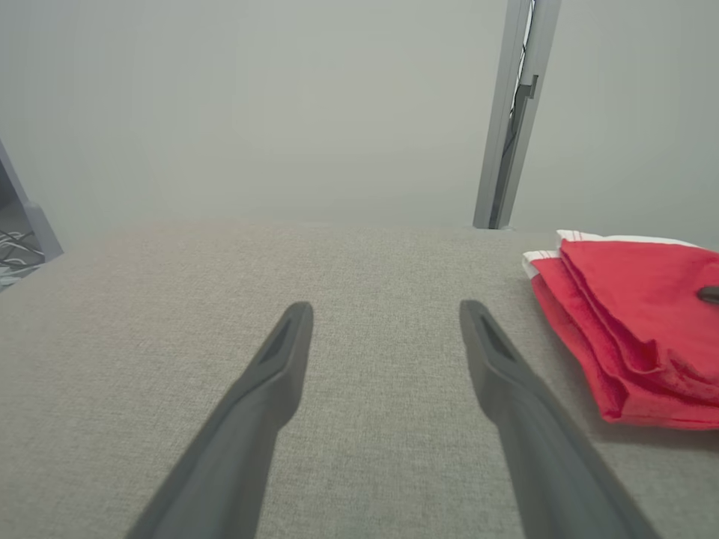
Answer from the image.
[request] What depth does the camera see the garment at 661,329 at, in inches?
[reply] It's about 7.0 in away.
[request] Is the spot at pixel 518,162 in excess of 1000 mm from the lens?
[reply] No.
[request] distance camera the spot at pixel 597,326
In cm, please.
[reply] About 19.3 cm from the camera.
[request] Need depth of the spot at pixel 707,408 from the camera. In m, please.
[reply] I'd estimate 0.152 m.
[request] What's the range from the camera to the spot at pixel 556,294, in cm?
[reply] Looks like 22.5 cm.
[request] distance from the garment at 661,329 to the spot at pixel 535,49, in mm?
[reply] Around 528 mm, point to point.
